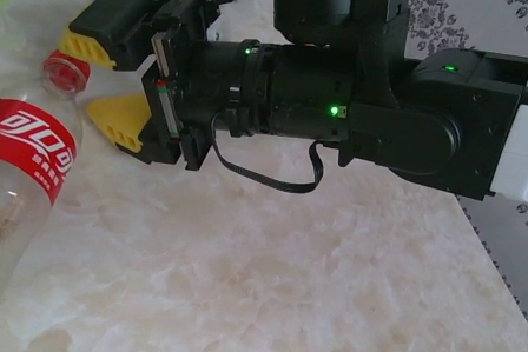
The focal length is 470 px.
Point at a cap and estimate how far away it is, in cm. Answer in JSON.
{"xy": [70, 72], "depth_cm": 33.5}
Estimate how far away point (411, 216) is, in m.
0.576
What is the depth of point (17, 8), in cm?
37.6
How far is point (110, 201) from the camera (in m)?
0.347
